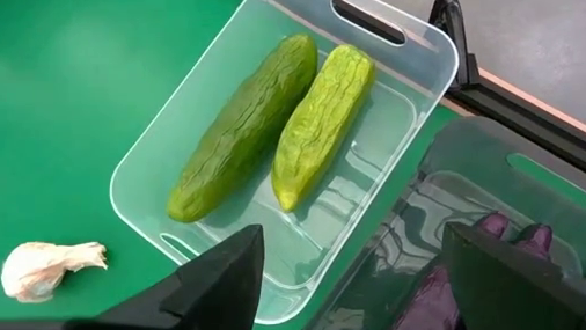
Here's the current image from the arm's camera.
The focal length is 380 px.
The nearer to the camera, of the surface at (557, 211) and the surface at (141, 1), is the surface at (557, 211).
The estimated depth of the surface at (129, 92) from the camera is 34.4 cm.
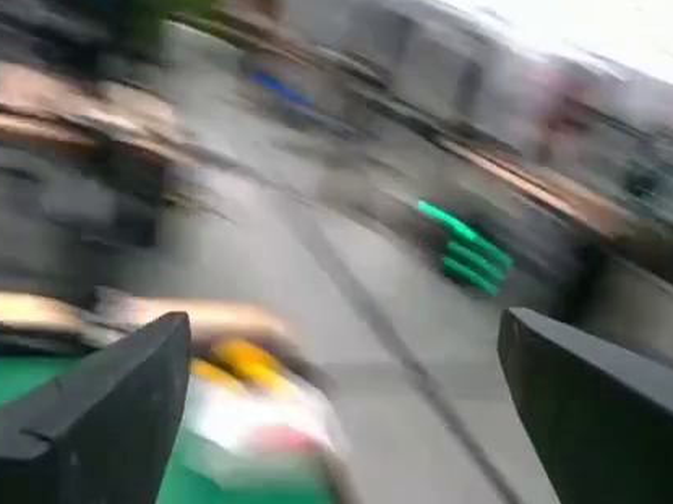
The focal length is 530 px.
The nearer to the camera, of the surface at (651, 318) and the surface at (339, 159), is the surface at (651, 318).
The estimated depth of the surface at (12, 311) from the camera is 90.2 cm.
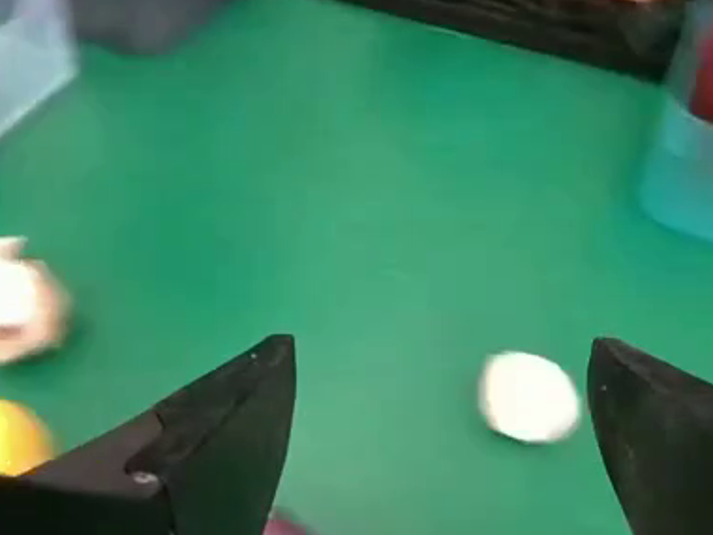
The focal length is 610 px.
The nearer to the camera, of the surface at (563, 400) and the surface at (181, 398), is the surface at (181, 398).
The estimated depth of the surface at (250, 21) from the camera is 42.7 cm.
